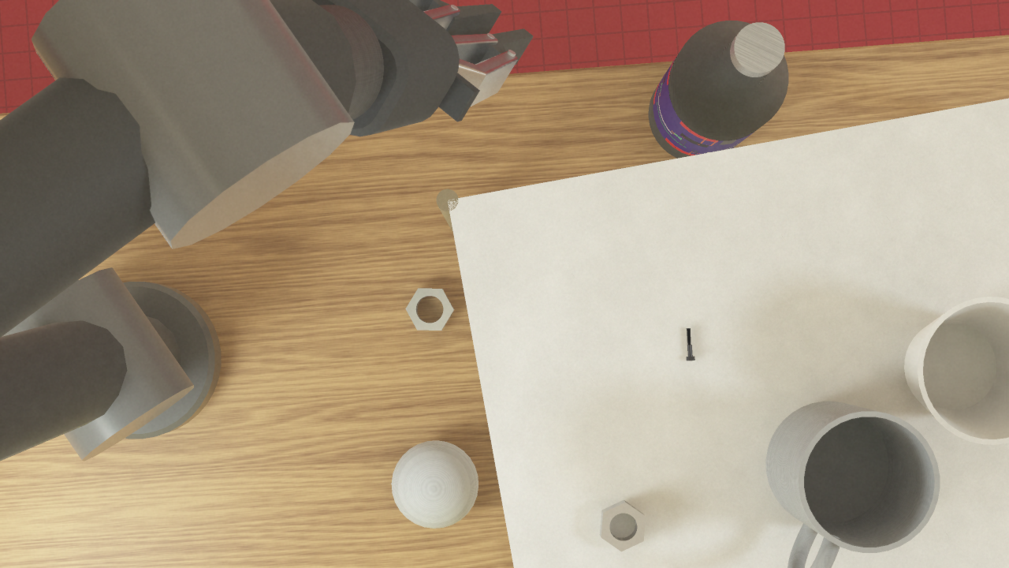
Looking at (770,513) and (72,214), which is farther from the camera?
(770,513)

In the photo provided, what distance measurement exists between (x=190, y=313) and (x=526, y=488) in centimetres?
35.9

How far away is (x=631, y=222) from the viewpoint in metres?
0.97

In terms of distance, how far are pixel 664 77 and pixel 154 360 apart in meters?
0.41

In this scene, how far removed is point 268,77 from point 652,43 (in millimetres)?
1435

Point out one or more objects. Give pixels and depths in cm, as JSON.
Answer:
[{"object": "cup", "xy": [965, 370], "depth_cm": 96.2}, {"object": "ball", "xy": [435, 484], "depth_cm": 116.6}]

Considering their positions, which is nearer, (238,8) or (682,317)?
(238,8)

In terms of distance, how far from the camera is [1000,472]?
0.96 m

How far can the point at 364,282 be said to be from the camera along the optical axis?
1235mm

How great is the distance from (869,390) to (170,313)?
530 mm

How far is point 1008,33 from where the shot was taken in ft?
6.59

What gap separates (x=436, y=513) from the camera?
117.2 centimetres

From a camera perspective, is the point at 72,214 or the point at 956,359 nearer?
the point at 72,214

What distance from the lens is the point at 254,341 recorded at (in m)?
1.23

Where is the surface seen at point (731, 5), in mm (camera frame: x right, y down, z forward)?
(287, -351, 2011)

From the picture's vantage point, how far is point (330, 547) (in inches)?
48.45

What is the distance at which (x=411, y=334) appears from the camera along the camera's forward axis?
4.050 feet

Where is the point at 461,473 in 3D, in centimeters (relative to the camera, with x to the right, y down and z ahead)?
(-3.2, 14.0, 117.6)
